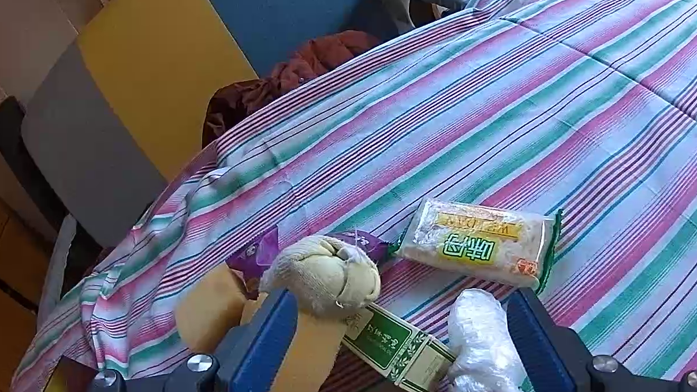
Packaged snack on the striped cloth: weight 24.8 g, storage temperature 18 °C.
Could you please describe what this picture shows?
A gripper's dark blue fingers are at the bottom edge, in front of a striped cloth holding a packaged snack, a cream rolled-up fabric item, a green and cream box and a bundle in clear plastic, with a reddish-brown cloth behind.
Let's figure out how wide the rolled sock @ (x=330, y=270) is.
0.058 m.
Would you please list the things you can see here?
There is a striped cloth, a packaged snack, a rolled cream fabric item, tan pieces, a purple item, a green and cream box, a clear plastic-wrapped bundle, a reddish-brown cloth, a grey and yellow panel and two dark blue gripper fingers.
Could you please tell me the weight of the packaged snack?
The packaged snack weighs 24.8 g.
